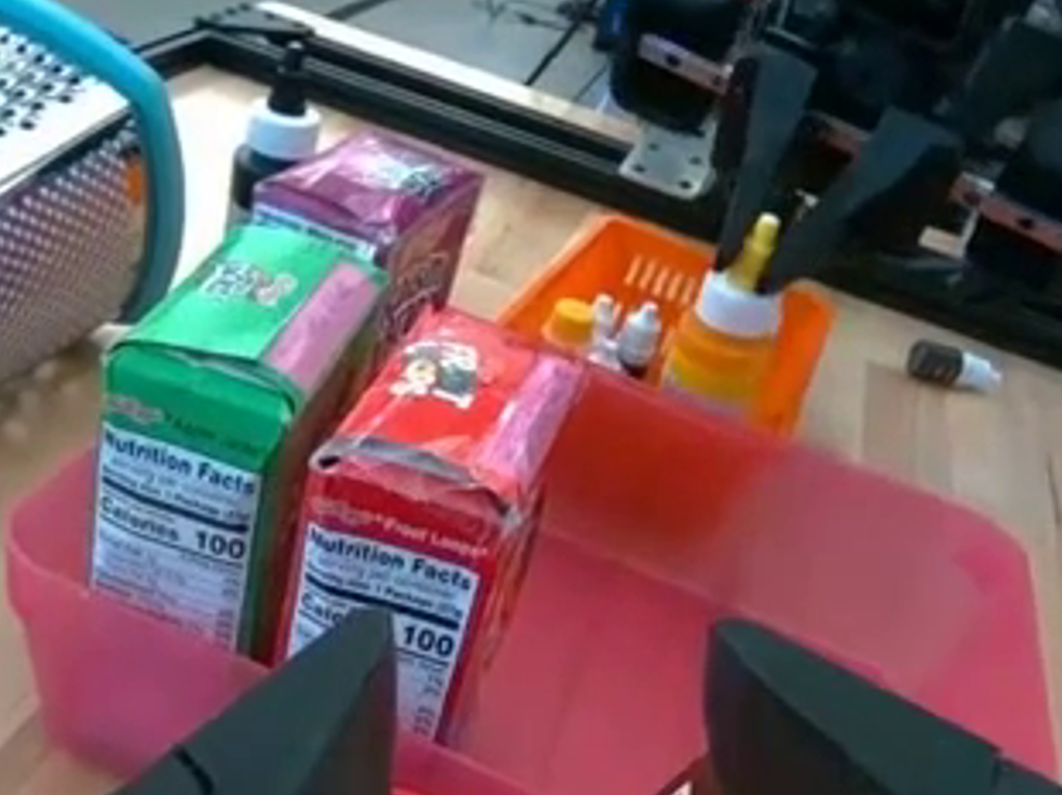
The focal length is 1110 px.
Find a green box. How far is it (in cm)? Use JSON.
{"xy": [241, 364], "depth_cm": 21.9}
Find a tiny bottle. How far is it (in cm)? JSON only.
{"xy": [727, 334], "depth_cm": 38.6}
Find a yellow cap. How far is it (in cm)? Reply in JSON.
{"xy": [751, 265], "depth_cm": 37.2}
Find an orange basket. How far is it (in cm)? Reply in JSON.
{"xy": [635, 265], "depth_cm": 51.3}
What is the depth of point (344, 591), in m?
0.223
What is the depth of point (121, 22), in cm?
328.8
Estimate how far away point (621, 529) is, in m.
0.399
